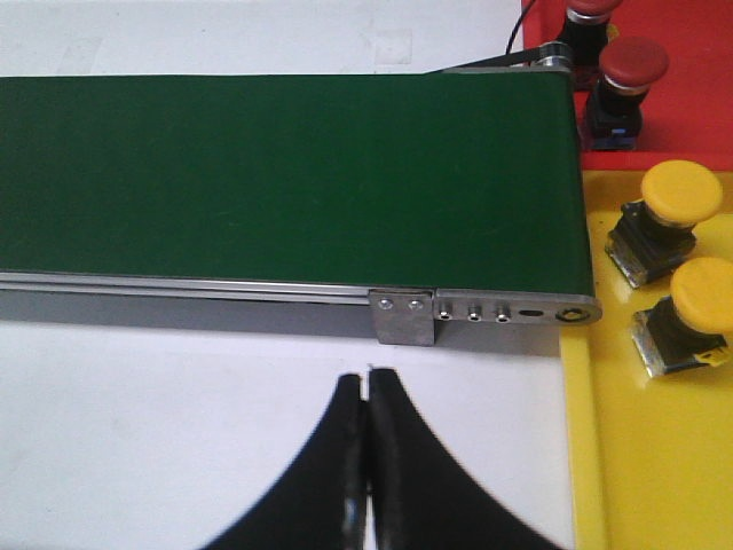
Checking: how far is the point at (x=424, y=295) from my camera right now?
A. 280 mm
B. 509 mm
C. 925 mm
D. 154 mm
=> A. 280 mm
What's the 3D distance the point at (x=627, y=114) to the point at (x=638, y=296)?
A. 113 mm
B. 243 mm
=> A. 113 mm
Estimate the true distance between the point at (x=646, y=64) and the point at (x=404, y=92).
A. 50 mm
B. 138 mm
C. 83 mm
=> B. 138 mm
